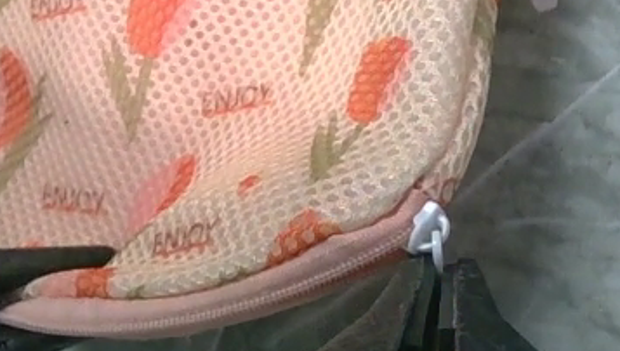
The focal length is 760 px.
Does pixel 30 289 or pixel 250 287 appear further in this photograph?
pixel 30 289

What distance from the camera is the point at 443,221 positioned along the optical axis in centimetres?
14.0

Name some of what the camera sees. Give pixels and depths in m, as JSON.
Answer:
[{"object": "bag", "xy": [230, 30], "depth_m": 0.194}]

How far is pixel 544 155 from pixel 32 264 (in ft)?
0.390

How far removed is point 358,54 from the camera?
0.166 meters

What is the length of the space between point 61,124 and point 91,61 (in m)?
0.019

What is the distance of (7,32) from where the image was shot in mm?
236

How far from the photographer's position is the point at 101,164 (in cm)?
21.2

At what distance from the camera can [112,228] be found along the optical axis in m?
0.205

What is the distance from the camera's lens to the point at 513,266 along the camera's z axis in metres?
0.177

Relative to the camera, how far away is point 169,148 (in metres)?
0.200

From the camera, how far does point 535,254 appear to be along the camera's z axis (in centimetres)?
17.4

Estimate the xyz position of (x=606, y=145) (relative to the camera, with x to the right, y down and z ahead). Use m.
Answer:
(0.069, -0.007, 0.167)

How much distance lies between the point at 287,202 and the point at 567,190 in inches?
2.61

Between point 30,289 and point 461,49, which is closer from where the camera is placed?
point 461,49

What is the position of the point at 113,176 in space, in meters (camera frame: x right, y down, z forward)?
(-0.049, 0.000, 0.209)

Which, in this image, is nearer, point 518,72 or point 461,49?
point 461,49
